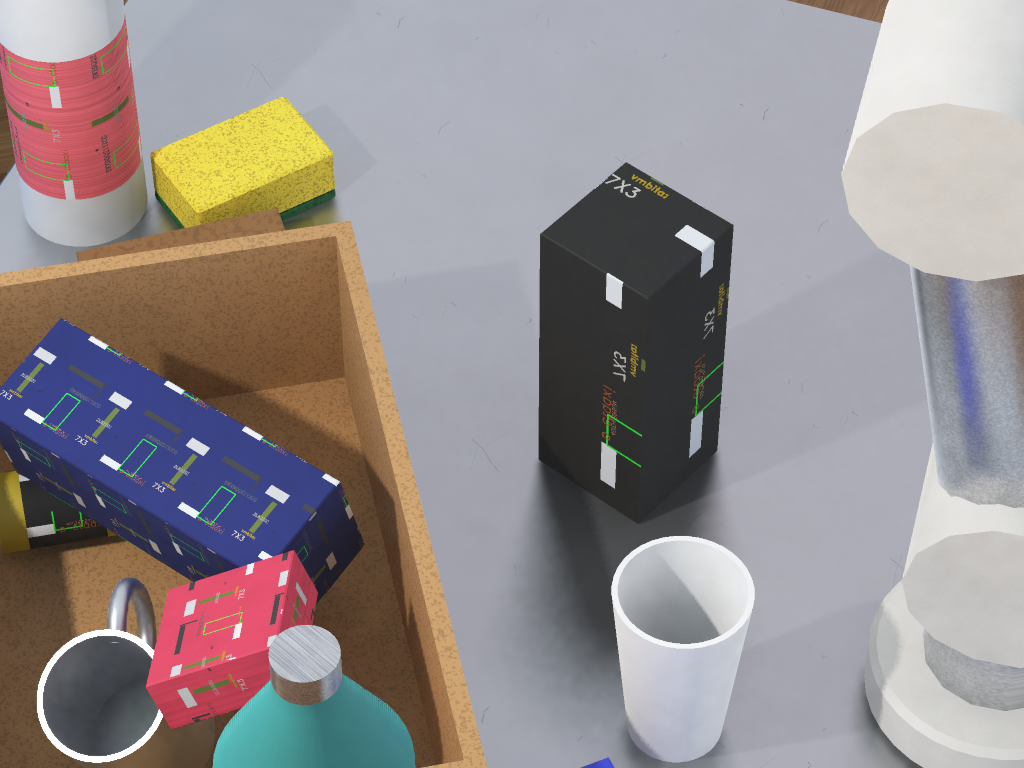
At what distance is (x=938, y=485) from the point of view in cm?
153.9

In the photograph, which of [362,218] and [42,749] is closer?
[42,749]

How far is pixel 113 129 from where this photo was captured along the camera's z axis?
1.83 meters

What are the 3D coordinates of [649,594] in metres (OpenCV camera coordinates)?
(0.071, 0.109, 1.614)

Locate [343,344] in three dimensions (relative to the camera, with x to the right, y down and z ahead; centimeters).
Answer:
(-9.7, -2.3, 178.9)

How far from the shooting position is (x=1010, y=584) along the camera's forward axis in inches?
59.65

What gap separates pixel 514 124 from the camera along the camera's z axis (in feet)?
6.44

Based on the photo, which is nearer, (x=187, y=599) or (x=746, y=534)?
(x=187, y=599)

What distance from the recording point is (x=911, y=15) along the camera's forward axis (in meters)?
1.36

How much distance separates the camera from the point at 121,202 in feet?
6.17

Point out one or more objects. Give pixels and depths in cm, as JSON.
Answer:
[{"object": "mug", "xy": [114, 696], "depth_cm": 163.5}]

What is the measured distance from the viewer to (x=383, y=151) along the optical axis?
6.386 feet

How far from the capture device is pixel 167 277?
5.660 ft

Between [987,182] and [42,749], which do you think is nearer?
[987,182]

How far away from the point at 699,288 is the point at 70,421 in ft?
1.11

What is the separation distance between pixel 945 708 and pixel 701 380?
0.23 meters

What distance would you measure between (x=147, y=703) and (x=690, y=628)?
0.941 feet

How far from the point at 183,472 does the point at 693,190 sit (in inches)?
17.67
